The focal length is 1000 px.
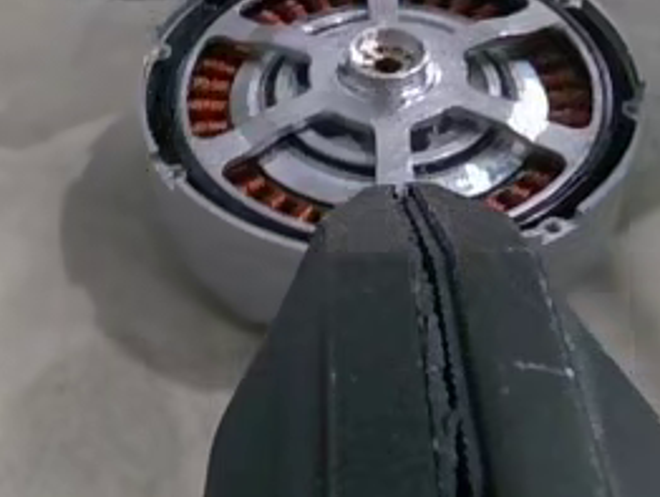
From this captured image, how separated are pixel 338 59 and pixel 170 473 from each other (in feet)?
0.27

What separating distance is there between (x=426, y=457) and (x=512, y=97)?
0.434 ft

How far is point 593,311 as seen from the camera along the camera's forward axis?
186 millimetres

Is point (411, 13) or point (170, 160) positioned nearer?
point (170, 160)

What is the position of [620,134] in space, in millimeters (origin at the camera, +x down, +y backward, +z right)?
(-21, -178, 52)

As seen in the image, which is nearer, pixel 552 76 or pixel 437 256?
pixel 437 256

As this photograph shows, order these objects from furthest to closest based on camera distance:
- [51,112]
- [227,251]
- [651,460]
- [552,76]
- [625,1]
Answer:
[625,1]
[51,112]
[552,76]
[227,251]
[651,460]

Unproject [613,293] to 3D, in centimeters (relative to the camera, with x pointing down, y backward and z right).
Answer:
(0.8, -18.9, 5.3)

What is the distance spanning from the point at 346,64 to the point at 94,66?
7.4 cm

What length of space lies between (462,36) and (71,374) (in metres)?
0.10

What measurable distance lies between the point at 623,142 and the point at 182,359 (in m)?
0.09

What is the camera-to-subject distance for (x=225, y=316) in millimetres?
184

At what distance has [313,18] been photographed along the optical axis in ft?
0.66

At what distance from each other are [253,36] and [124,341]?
6.4 cm

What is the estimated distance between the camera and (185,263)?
0.628 feet

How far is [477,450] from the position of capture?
64 mm

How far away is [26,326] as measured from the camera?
7.12 inches

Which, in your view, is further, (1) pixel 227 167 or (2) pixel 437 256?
(1) pixel 227 167

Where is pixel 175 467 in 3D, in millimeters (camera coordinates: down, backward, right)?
(35, -164, -25)

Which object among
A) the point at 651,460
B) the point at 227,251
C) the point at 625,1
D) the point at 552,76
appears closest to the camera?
the point at 651,460

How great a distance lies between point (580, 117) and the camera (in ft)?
0.61

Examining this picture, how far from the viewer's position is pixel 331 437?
0.07 meters

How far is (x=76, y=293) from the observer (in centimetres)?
18.6
